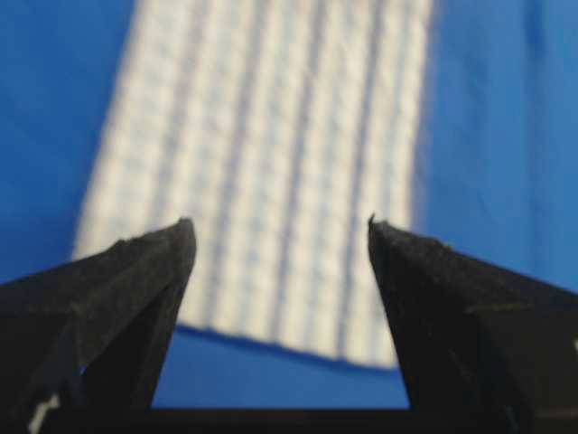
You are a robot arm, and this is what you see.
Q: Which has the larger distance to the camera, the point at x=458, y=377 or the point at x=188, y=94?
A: point at x=188, y=94
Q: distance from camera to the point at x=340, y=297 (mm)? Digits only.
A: 233
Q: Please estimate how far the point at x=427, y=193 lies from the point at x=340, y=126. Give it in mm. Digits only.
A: 48
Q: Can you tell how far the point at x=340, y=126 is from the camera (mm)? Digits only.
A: 254
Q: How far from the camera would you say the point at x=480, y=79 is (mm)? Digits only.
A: 271
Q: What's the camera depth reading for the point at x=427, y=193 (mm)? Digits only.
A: 250
